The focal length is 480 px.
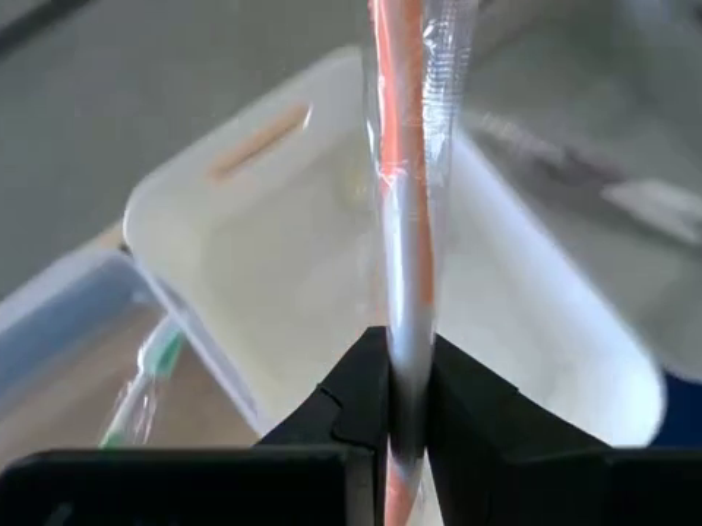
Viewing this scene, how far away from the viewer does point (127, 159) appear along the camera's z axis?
1192mm

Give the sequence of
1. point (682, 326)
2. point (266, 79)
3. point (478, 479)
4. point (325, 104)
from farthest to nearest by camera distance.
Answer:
point (266, 79)
point (682, 326)
point (325, 104)
point (478, 479)

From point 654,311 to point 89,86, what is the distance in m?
1.388

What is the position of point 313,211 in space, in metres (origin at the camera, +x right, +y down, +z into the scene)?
(-0.020, -0.028, 0.259)

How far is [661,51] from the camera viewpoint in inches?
9.70

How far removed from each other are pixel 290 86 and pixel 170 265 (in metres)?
0.092

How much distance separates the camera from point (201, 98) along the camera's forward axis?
1216 millimetres

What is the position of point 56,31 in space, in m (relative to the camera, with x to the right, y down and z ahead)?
(-0.791, -0.622, 1.278)

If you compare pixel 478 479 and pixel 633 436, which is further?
pixel 633 436

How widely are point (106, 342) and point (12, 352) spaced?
0.148ft

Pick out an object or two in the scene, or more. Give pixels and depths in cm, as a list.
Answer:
- green toothbrush (138, 393): 24.1 cm
- orange-striped toothbrush (402, 161): 8.6 cm

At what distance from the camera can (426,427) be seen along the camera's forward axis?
0.302ft

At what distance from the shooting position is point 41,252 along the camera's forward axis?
1153 mm

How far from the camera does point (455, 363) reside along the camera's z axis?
86 millimetres

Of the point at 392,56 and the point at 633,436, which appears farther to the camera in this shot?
the point at 633,436

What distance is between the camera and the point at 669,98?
257 mm

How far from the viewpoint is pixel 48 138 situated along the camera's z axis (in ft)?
3.977

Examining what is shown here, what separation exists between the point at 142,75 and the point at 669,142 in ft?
4.212
